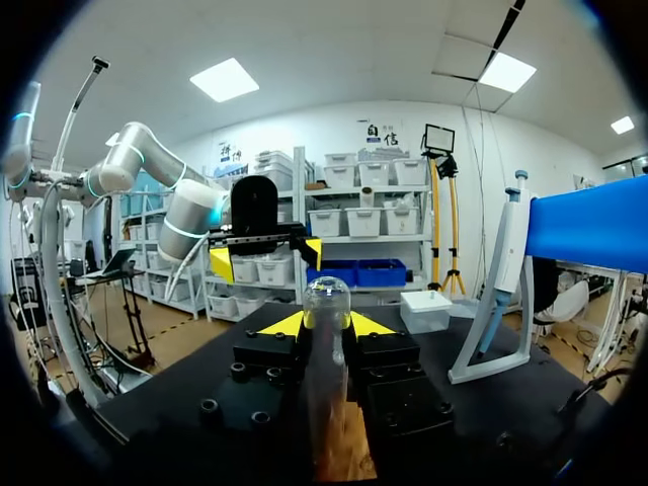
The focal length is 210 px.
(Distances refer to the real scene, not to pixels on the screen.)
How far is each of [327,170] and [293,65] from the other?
3.902 feet

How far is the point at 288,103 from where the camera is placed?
2312 mm

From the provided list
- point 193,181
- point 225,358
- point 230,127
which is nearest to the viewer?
point 225,358

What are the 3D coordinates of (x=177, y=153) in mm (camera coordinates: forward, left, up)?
(2851, 2632, 1453)

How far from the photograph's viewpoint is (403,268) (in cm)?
164.5

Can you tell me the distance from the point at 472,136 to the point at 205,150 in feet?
12.41

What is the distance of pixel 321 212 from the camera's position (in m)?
1.86

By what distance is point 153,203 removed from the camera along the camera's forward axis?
241.2cm

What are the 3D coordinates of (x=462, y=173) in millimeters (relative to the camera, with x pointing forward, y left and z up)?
(2069, -1568, 734)

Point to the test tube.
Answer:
(326, 301)

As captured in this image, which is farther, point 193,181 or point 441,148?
point 441,148

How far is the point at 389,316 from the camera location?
541 mm

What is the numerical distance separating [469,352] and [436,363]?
0.09 metres

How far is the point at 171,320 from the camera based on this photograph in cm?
192.0

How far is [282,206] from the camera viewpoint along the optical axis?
2372 mm

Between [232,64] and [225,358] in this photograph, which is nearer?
[225,358]

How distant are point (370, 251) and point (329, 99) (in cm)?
191.5

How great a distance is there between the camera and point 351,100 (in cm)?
228.9
